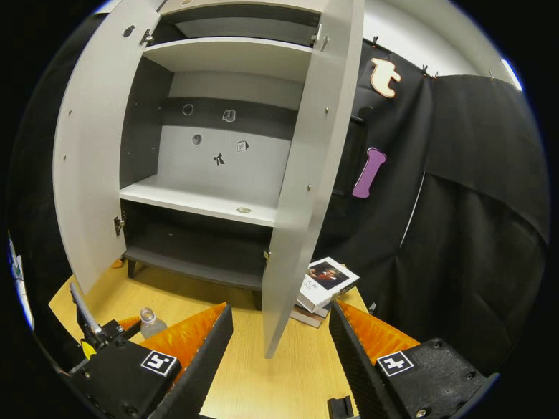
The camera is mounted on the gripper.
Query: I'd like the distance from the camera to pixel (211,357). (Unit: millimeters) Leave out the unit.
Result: 85
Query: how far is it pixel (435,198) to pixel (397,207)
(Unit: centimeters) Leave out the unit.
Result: 24.6
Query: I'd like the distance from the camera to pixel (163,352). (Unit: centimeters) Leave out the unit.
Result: 7.0
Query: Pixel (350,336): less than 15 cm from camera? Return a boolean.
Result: True
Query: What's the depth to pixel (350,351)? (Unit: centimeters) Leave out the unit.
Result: 8.6
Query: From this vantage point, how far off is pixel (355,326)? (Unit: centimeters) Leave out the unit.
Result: 10.4
